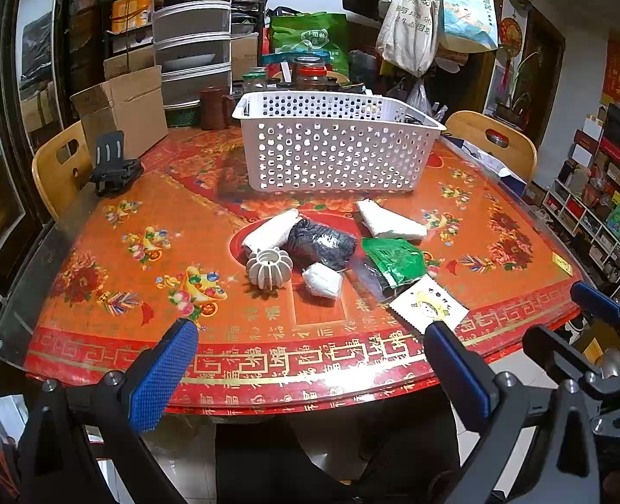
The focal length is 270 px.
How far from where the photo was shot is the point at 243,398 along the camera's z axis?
0.183 meters

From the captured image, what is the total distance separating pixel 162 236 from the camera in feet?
1.015

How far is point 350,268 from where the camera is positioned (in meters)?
0.286

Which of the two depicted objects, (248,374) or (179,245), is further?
(179,245)

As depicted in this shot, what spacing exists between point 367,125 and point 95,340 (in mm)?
401

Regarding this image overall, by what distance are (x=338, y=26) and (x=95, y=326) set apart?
142.1 cm

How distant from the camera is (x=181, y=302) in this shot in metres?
0.242

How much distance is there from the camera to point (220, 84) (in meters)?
0.635

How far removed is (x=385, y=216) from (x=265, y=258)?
15.9 cm

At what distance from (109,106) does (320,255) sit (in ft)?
1.627

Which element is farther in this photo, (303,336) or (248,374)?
(303,336)

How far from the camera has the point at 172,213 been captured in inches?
13.64

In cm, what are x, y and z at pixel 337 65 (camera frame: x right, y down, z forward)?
(13.2, -90.6, 106.4)

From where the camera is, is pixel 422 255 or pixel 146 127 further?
pixel 146 127

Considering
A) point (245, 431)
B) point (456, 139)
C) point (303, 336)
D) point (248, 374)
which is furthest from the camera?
point (456, 139)

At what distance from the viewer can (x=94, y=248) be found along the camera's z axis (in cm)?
28.2

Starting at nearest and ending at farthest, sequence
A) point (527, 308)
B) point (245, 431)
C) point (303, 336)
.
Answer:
point (303, 336), point (527, 308), point (245, 431)

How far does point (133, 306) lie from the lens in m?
0.231

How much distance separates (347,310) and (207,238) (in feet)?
0.615

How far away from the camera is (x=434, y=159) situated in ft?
1.813

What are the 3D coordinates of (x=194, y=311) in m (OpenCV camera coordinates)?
(-0.112, 0.058, 0.237)

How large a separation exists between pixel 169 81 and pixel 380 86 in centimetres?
104.0

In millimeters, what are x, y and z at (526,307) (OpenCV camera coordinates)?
(274, 73, 250)
